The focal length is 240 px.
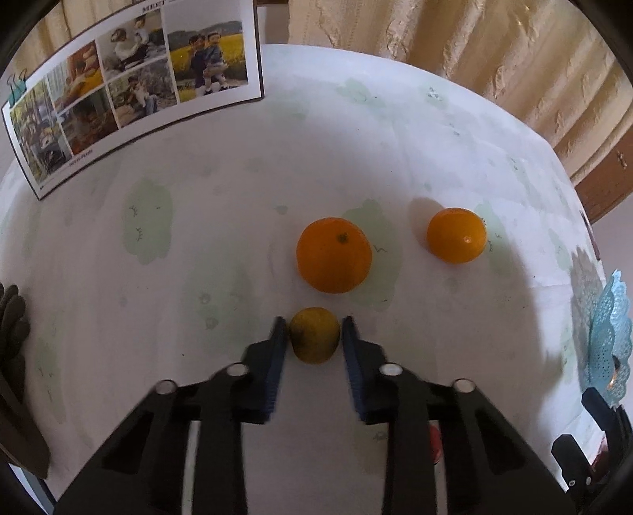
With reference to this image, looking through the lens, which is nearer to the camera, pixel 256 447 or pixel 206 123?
pixel 256 447

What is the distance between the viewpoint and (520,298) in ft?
0.490

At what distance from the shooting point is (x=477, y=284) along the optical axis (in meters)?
0.149

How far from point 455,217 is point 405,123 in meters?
0.135

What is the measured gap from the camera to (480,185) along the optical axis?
0.188 meters

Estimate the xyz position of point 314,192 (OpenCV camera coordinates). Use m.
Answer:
(0.000, -0.047, 0.160)

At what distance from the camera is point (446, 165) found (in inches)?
7.46

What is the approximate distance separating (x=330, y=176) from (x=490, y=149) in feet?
0.744

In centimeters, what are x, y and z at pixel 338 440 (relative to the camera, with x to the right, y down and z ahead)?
(1.3, 9.8, 10.6)

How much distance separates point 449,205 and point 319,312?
141 millimetres

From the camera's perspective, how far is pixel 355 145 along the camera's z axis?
0.183 metres

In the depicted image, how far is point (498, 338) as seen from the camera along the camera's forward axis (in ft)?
0.444

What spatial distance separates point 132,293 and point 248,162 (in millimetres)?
123

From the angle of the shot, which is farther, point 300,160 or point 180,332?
point 300,160

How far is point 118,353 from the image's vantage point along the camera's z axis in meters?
0.106

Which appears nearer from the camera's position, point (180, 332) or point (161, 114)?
point (180, 332)

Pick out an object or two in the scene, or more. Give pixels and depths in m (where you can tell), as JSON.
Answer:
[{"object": "photo collage card", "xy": [131, 91]}, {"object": "blue basket", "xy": [611, 337]}, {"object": "dark glove", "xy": [12, 337]}, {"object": "yellow-green fruit", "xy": [314, 340], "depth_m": 0.109}, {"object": "large orange", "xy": [334, 260], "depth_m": 0.114}, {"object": "smaller orange", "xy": [456, 235], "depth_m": 0.129}]

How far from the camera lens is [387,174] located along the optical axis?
17.4 centimetres
